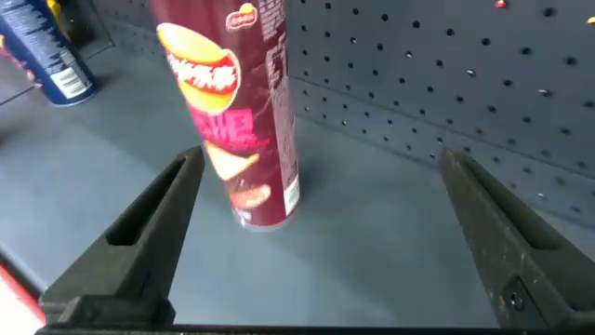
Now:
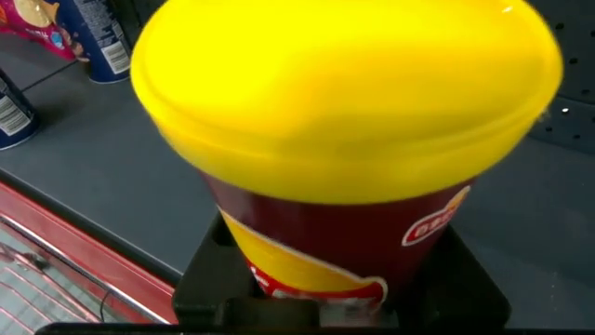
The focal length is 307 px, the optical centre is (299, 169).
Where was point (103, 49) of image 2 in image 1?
[53, 76]
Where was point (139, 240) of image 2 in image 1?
[38, 268]
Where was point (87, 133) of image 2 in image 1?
[30, 156]
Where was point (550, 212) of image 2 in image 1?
[457, 265]
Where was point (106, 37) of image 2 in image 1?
[54, 65]
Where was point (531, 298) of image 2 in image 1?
out of view
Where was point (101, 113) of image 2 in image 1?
[49, 135]
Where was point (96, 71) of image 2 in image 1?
[50, 95]
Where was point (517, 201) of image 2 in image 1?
[424, 250]
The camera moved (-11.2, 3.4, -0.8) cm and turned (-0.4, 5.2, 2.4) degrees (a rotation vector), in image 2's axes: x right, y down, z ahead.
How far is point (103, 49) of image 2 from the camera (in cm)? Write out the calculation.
In image 1: (53, 76)
Lens distortion: small
Corrected for the turn = (53, 76) rotated by (0.4, -5.2, -2.4) degrees = (-1, 78)
Shift in x = -1 - 103 = -104 px
Pixels from centre = -1 - 299 = -300 px
Depth = (focal length × move right - pixels from centre × move ahead) / shift = (307 × (-11.2) - (-300) × (-0.8)) / (-104) = (-3438.4 - 240) / (-104) = -3678.4 / (-104) = 35.4 cm
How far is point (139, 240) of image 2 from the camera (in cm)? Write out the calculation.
In image 1: (38, 268)
Lens distortion: small
Corrected for the turn = (38, 268) rotated by (0.4, -5.2, -2.4) degrees = (-8, 287)
Shift in x = -8 - 139 = -147 px
Pixels from centre = -8 - 299 = -307 px
Depth = (focal length × move right - pixels from centre × move ahead) / shift = (307 × (-11.2) - (-307) × (-0.8)) / (-147) = (-3438.4 - 245.6) / (-147) = -3684 / (-147) = 25.1 cm
